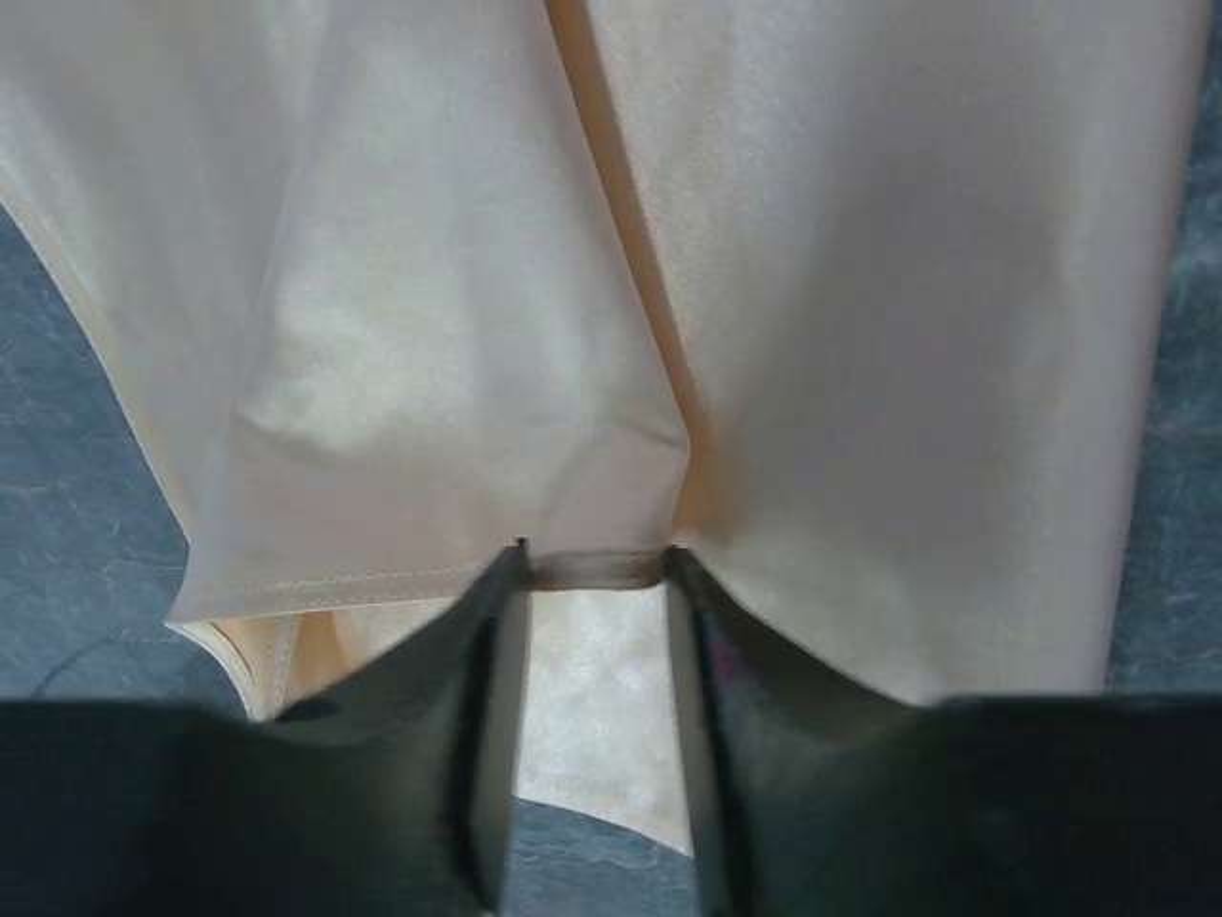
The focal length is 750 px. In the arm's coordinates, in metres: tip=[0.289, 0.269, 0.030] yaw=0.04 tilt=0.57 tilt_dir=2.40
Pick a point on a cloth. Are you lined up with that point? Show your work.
Cloth: pixel (783, 287)
Where the gripper would land: (621, 534)
Offset right in the image ≈ 0.027 m
Offset up in the image ≈ 0.054 m
Image right, in the arm's axes = (cos(yaw), sin(yaw)) = (cos(0.04), sin(0.04)) = (0.999, 0.040)
Image up, in the arm's axes = (-sin(yaw), cos(yaw)) = (-0.040, 0.999)
Move = offset right · image right + offset up · image up = 0.027 · (0.999, 0.040) + 0.054 · (-0.040, 0.999) = (0.025, 0.055) m
New position = tip + move = (0.289, 0.269) + (0.025, 0.055) = (0.314, 0.324) m
Length of the move = √(0.025² + 0.055²) = 0.060 m
Lined up (within 0.02 m)? 0.060 ≥ 0.02, so no
